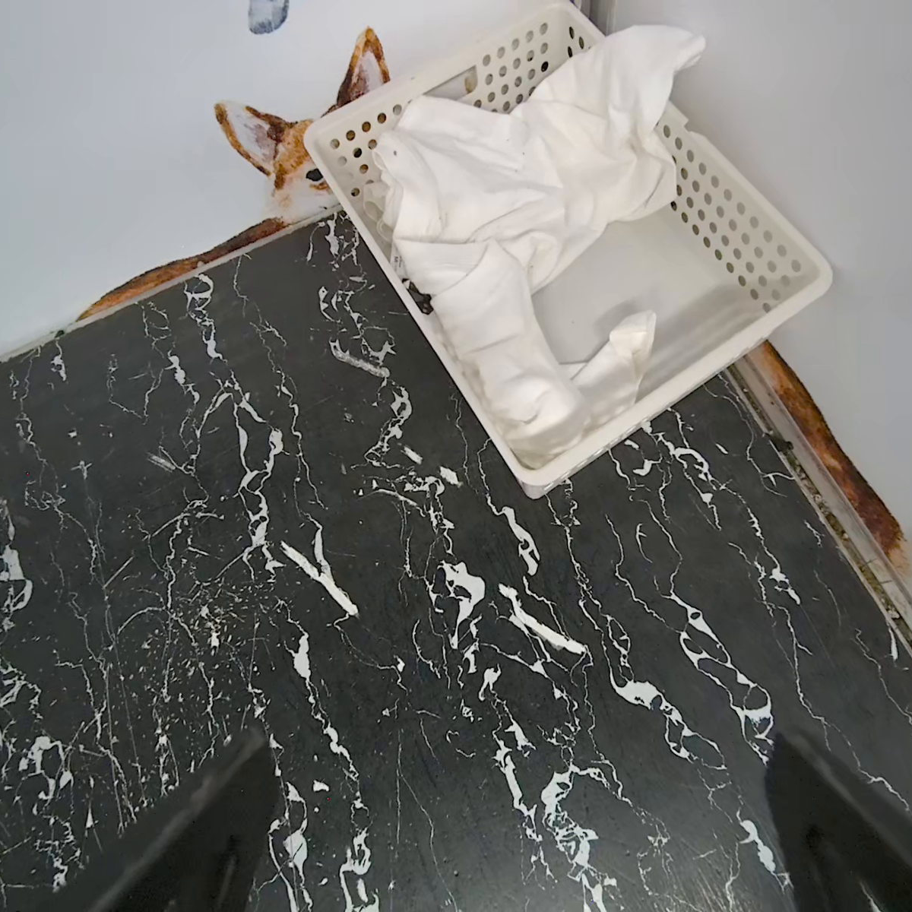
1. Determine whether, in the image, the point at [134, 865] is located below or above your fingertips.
below
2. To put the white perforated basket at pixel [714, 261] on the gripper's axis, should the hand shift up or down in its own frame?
up
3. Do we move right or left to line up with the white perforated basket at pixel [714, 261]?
right
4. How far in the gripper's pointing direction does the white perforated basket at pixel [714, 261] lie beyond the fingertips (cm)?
37.6 centimetres
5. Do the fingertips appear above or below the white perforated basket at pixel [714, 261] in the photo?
below
